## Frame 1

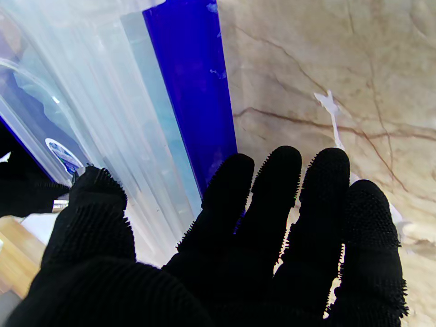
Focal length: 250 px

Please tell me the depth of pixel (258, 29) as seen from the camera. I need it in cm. Around 11.0 centimetres.
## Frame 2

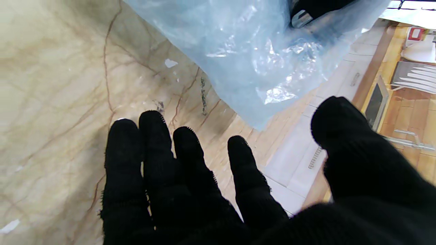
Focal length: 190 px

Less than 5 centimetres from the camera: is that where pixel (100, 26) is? No
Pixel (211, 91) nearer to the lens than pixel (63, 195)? No
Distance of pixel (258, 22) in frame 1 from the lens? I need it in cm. 10.8 centimetres from the camera.
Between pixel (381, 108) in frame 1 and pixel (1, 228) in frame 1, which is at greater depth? It would be pixel (1, 228) in frame 1.
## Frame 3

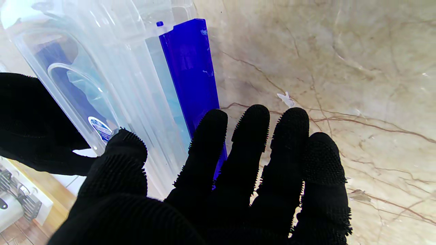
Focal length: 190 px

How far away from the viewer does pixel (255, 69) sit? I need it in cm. It's 12.5 centimetres away.
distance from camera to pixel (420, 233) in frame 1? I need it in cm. Approximately 12.4 centimetres.
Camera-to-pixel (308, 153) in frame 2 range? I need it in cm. 52.5 centimetres, roughly.
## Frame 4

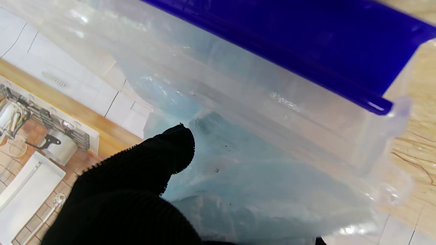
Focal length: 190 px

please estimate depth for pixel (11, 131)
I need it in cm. Roughly 45.3 centimetres.
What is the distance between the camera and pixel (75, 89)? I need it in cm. 47.7 centimetres, roughly.
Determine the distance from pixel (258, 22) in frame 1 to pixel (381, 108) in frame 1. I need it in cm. Approximately 6.2 centimetres.
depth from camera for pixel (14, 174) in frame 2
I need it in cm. About 10.1 centimetres from the camera.
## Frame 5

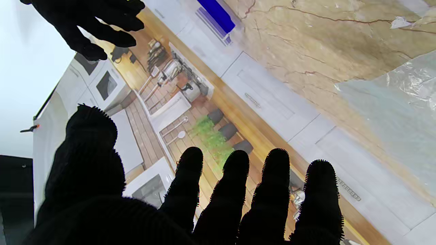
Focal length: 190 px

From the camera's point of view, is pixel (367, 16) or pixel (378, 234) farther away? Pixel (378, 234), it's more distant.
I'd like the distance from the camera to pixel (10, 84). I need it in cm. 111.0 centimetres or so.
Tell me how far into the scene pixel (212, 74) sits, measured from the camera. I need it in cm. Roughly 73.0 centimetres from the viewpoint.
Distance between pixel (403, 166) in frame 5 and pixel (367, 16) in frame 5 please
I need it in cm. My estimate is 31.7 centimetres.
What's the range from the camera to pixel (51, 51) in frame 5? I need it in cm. That's 111.3 centimetres.
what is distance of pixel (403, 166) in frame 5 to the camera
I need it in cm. About 34.2 centimetres from the camera.
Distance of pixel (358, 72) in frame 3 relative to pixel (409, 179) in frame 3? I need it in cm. roughly 7.7 centimetres
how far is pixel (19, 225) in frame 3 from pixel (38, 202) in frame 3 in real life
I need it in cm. Best guess: 5.5 centimetres.
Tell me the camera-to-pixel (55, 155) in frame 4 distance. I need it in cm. It's roughly 44.6 centimetres from the lens.
